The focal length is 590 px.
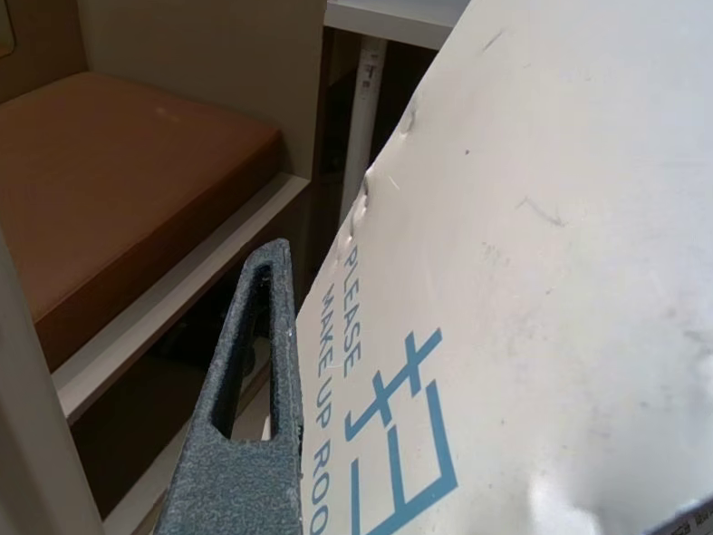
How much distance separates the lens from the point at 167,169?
0.837m

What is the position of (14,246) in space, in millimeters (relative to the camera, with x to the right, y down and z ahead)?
(-408, -26, 654)

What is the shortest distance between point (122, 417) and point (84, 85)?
60.4 centimetres

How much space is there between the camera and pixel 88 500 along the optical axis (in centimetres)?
52.4

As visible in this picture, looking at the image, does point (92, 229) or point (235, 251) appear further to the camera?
point (235, 251)

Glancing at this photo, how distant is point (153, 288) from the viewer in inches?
30.09

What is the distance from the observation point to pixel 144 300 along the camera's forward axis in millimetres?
747

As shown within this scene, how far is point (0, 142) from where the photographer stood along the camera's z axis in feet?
2.717

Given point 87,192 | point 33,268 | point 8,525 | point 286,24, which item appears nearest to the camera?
point 8,525

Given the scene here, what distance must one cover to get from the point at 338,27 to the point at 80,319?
1.792ft

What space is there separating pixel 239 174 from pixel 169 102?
22.8 cm

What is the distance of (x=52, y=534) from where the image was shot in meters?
0.480

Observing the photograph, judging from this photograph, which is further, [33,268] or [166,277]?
[166,277]

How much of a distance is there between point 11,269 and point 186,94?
75.8 centimetres

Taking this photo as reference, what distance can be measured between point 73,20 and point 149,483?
83.7 centimetres

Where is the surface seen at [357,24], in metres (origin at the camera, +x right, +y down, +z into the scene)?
(-0.002, -0.344, 0.851)

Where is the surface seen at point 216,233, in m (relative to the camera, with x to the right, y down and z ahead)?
(-0.215, -0.052, 0.879)

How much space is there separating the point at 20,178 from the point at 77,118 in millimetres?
196

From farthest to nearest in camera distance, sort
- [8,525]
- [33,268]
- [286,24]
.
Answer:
[286,24]
[33,268]
[8,525]

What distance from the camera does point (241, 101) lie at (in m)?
1.004

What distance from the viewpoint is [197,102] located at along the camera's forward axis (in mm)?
1011

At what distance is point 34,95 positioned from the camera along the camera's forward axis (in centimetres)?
96.1
